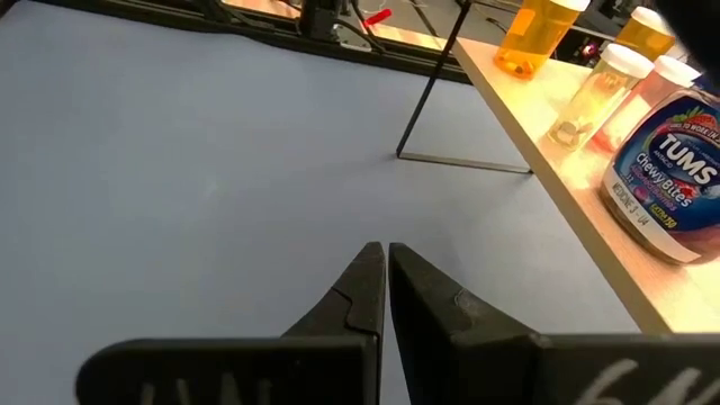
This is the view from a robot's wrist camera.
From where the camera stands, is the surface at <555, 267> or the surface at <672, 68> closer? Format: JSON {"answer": "surface at <672, 68>"}
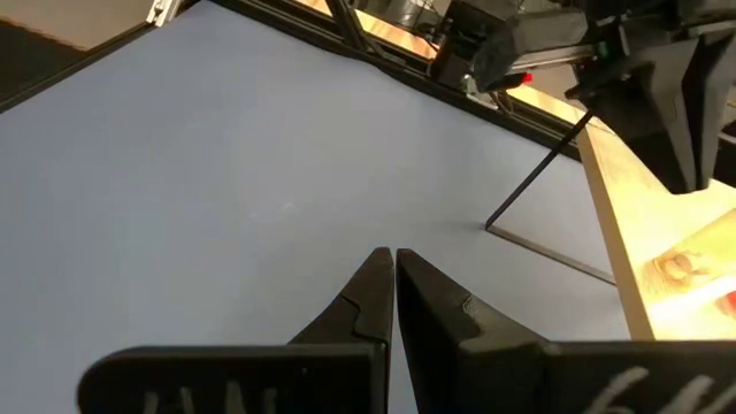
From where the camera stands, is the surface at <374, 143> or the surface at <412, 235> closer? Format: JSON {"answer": "surface at <412, 235>"}
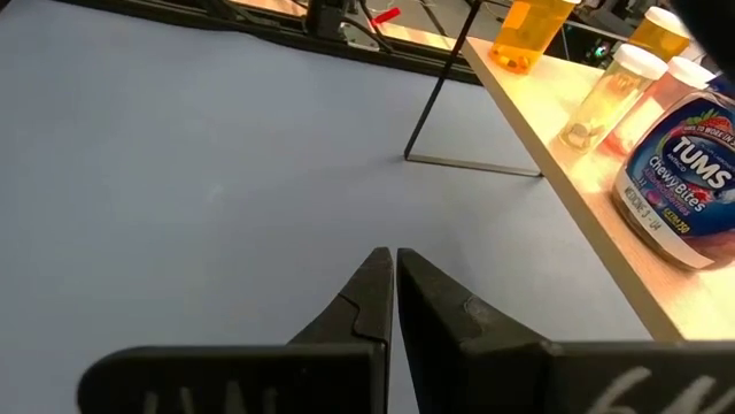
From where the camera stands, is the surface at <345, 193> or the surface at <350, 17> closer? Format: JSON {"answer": "surface at <345, 193>"}
